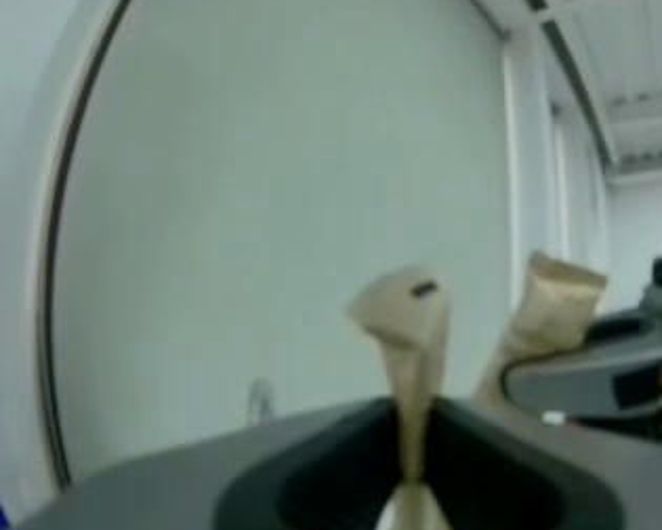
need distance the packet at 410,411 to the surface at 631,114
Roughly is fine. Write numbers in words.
three hundred forty-two centimetres

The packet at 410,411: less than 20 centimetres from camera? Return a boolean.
true

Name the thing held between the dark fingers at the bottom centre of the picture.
A crumpled tan wrapper or packet

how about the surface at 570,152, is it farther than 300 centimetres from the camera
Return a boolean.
false

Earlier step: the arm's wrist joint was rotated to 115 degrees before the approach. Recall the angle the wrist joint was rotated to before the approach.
115 degrees

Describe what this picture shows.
A blurry wrist-camera view shows dark gripper fingers pinching a crumpled tan wrapper, with another tan packet by a grey and black device on the right and a large pale green panel behind.

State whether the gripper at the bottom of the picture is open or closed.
Closed on something

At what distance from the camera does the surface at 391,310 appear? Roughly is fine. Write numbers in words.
ten centimetres

